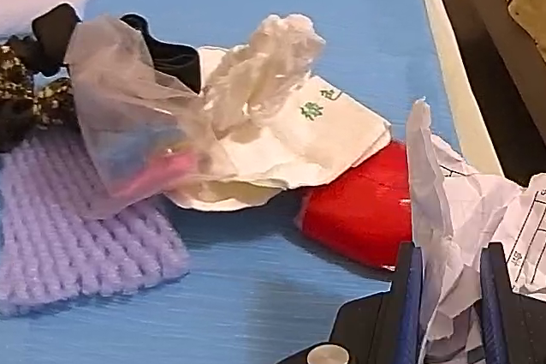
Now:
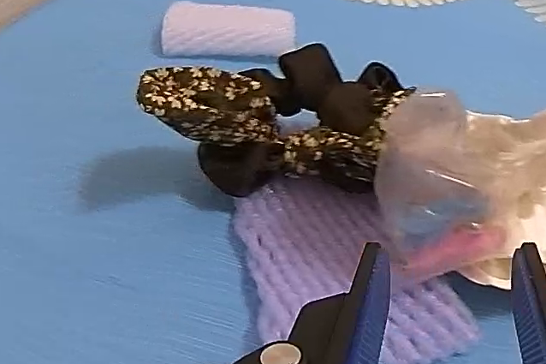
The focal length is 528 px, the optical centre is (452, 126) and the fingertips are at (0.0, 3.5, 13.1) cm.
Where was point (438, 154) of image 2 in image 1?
[111, 79]
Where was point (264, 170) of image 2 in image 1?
[14, 124]
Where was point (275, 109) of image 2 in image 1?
[28, 69]
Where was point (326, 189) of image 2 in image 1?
[72, 137]
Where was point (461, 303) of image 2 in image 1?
[171, 230]
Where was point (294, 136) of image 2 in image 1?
[40, 90]
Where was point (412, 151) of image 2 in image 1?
[86, 78]
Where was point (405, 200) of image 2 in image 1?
[92, 129]
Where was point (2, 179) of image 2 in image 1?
out of view
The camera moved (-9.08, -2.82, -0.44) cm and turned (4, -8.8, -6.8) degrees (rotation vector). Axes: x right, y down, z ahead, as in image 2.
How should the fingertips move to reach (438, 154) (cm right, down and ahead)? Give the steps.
In image 1: (111, 79)
Lens distortion: too large to triangulate
Depth ~ 18.1 cm
Right of the camera = (x - centre x) * depth / focal length = (438 - 452) * 18.1 / 528 = -0.5 cm
Down from the camera = (y - centre y) * depth / focal length = (154 - 126) * 18.1 / 528 = 1.0 cm
From the fingertips = (right, down, depth) - fingertips = (-0.5, 1.0, 18.1) - (0.0, 3.5, 13.1) = (-0.5, -2.5, 5.0) cm
If I closed now, would that point be between the fingertips? no
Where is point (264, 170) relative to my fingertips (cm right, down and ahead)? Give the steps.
In image 1: (14, 124)
Lens distortion: too large to triangulate
Depth ~ 21.6 cm
Right of the camera ~ -8.1 cm
Down from the camera ~ 1.9 cm
From the fingertips = (right, down, depth) - fingertips = (-8.1, 1.9, 21.6) - (0.0, 3.5, 13.1) = (-8.1, -1.6, 8.5) cm
If I closed now, would that point be between the fingertips? no
